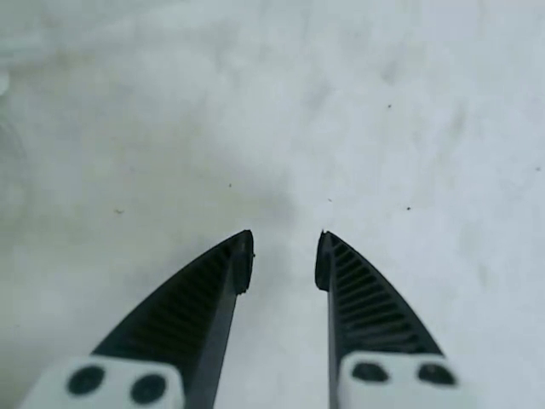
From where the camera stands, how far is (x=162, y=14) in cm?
15.0

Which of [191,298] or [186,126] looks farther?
[186,126]

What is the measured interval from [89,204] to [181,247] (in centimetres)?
4.0

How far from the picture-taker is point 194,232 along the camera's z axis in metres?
0.160

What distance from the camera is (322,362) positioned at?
0.176m

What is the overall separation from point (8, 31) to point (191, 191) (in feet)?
0.290

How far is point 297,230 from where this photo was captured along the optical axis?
0.169 meters

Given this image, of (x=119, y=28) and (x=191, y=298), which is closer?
(x=191, y=298)

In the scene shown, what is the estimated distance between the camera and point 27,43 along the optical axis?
0.469 ft

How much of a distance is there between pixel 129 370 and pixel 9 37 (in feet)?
0.443

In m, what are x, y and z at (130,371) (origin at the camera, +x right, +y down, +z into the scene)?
(-0.029, 0.033, 0.075)

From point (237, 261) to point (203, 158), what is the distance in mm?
53

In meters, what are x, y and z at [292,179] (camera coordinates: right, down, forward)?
(0.006, -0.011, 0.167)

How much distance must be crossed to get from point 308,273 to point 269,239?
0.024m

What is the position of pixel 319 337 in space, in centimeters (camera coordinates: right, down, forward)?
(1.8, 6.1, 17.6)

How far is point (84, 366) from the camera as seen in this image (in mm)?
76

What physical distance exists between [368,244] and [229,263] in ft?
0.262

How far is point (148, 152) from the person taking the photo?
15.4 cm

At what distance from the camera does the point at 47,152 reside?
14.8cm

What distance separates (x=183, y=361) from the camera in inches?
3.27
